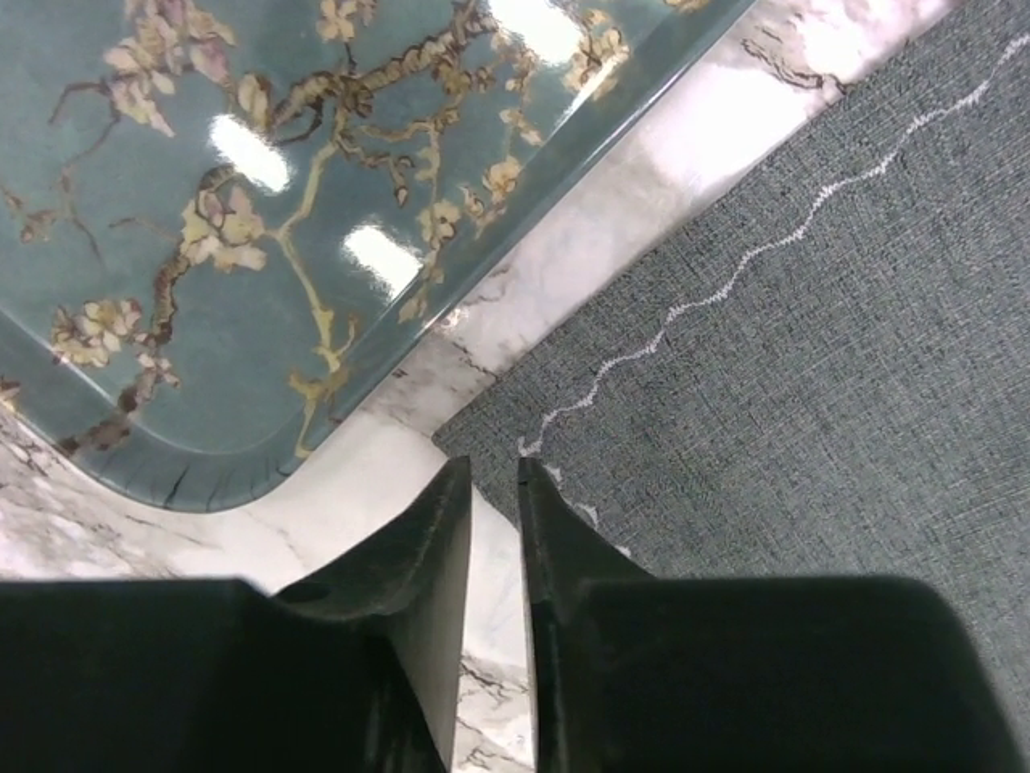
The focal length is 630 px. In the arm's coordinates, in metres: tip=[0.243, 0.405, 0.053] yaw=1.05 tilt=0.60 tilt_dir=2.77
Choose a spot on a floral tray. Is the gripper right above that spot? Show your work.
Floral tray: at (255, 189)
Where the gripper would land: (510, 425)
Gap right in the picture ≈ -0.063 m
Gap up in the picture ≈ 0.066 m
Picture right, in the arm's axes = (cos(yaw), sin(yaw)) = (cos(1.05), sin(1.05)) = (0.498, 0.867)
Picture up, in the arm's axes = (-sin(yaw), cos(yaw)) = (-0.867, 0.498)
Move = gap right · picture right + gap up · picture up = -0.063 · (0.498, 0.867) + 0.066 · (-0.867, 0.498) = (-0.089, -0.022) m
Target = tip + move = (0.243, 0.405) + (-0.089, -0.022) = (0.154, 0.383) m
Distance to move = √((-0.089)² + (-0.022)²) = 0.092 m
Lined up (within 0.02 m)? 0.092 ≥ 0.02, so no
